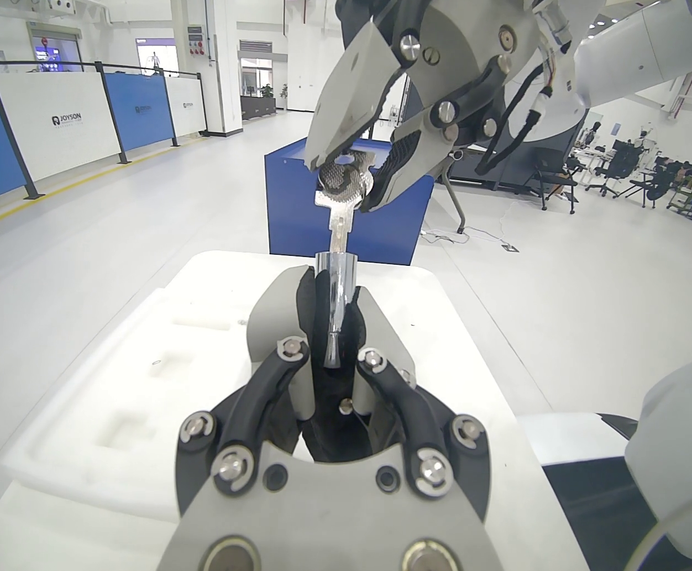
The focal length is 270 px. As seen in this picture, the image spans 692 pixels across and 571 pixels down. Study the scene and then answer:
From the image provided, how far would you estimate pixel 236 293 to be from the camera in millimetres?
526

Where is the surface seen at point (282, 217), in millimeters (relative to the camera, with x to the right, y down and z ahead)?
(-168, -180, 699)

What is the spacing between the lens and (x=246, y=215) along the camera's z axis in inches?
93.07

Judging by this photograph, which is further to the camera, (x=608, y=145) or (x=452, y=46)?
(x=608, y=145)

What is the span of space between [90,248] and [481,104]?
238.1 centimetres

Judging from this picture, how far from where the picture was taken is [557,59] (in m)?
0.158

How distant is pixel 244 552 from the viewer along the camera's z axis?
0.043 meters

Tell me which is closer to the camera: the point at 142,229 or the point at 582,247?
the point at 142,229

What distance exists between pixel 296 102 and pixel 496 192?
5.220 metres

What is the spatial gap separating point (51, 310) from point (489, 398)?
186.5 cm

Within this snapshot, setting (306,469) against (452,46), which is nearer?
(306,469)

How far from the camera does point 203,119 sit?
199.15 inches

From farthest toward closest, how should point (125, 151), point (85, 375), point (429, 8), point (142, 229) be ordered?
point (125, 151)
point (142, 229)
point (85, 375)
point (429, 8)

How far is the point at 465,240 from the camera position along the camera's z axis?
2502mm

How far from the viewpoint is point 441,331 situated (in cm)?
50.3

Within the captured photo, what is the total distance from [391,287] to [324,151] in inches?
20.42

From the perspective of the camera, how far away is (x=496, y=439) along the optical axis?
0.336m

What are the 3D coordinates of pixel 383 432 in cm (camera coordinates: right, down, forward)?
(1.1, 4.5, 8.0)

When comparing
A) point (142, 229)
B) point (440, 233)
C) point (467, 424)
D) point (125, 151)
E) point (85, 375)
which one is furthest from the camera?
point (125, 151)

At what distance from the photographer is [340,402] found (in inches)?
4.29

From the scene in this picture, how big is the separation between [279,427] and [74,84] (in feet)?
14.986

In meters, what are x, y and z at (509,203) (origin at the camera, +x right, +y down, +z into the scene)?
(2.269, -1.136, 3.725)

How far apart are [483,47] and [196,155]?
5.040 m
